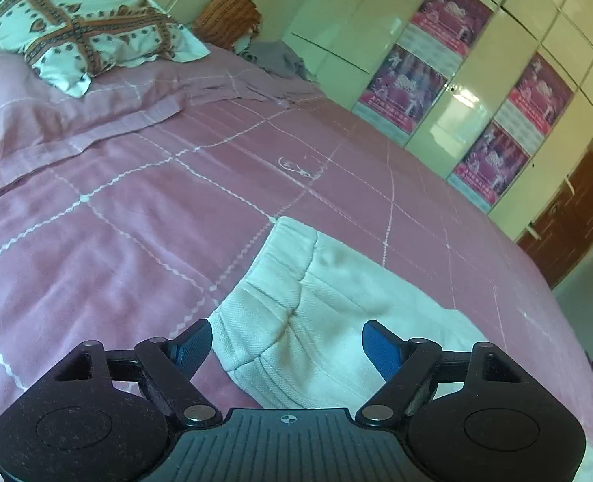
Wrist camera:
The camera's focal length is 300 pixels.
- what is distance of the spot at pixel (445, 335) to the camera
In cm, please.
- It's about 31.0 centimetres away.
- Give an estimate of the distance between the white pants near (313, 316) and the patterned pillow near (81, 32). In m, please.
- Roughly 0.454 metres in a straight line.
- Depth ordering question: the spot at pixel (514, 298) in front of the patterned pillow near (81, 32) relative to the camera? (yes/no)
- no
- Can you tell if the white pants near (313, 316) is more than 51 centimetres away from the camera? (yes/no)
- no
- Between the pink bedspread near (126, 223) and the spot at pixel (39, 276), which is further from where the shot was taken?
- the pink bedspread near (126, 223)
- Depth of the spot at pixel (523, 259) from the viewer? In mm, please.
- About 1074 millimetres.
